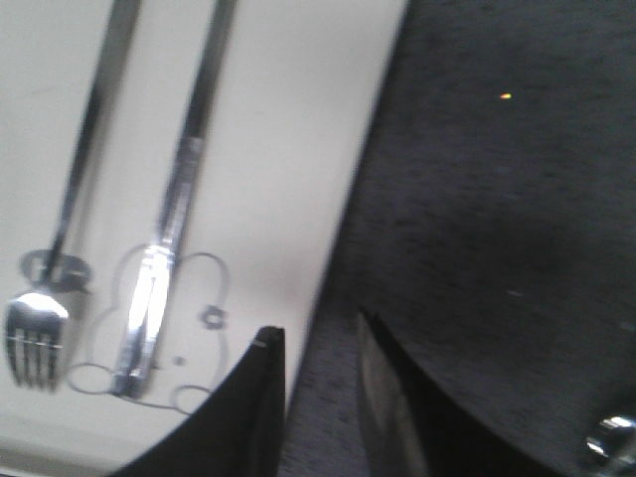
1. Under 9 cm from the camera, the point at (522, 391)?
(A) No (B) Yes
(A)
2. Tell me the distance from the viewpoint to the point at (79, 59).
(A) 14 cm (B) 21 cm (C) 31 cm (D) 9 cm
(B)
3. What distance separates the point at (250, 315) from the camera?
(A) 21 cm (B) 71 cm (C) 47 cm (D) 32 cm
(A)
